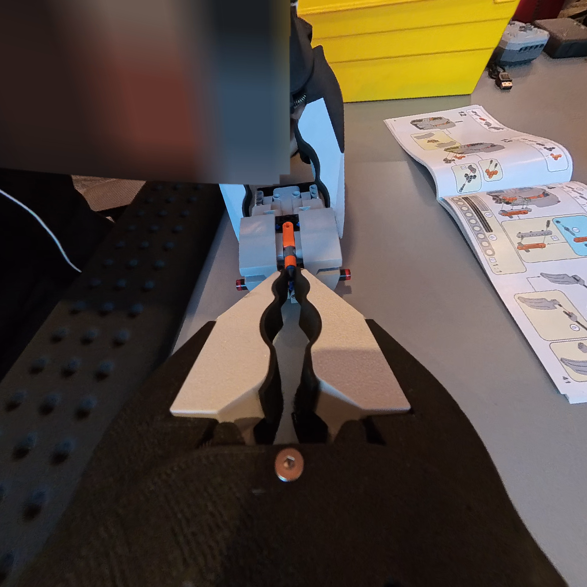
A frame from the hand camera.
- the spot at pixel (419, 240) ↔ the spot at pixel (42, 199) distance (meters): 0.325
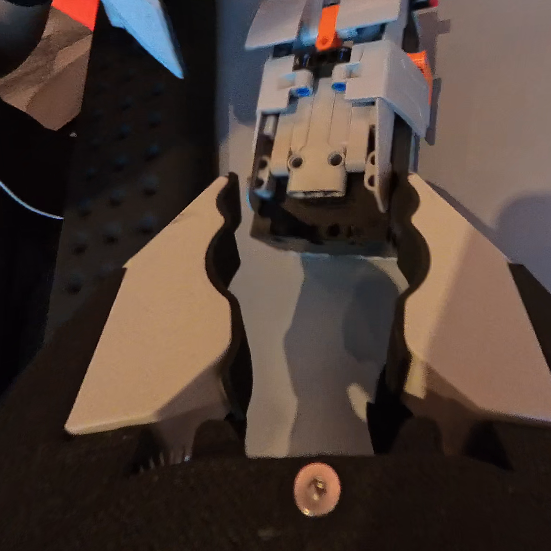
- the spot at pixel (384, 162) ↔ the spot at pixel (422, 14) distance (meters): 0.106
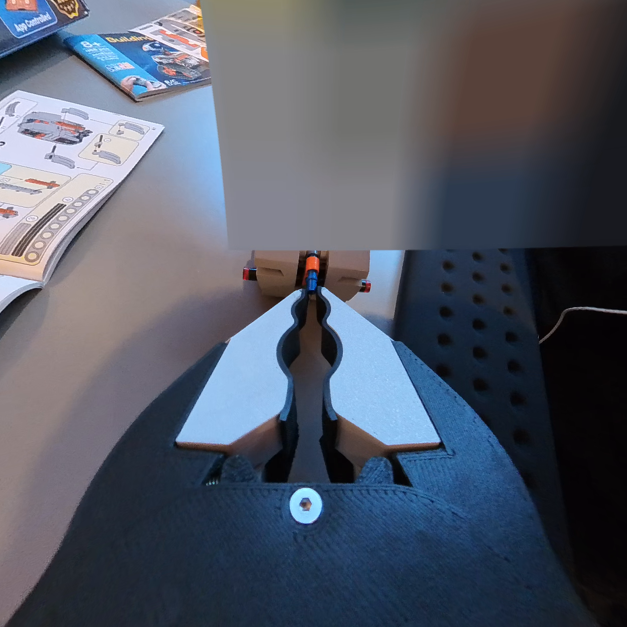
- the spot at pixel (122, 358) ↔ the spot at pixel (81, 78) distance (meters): 0.309
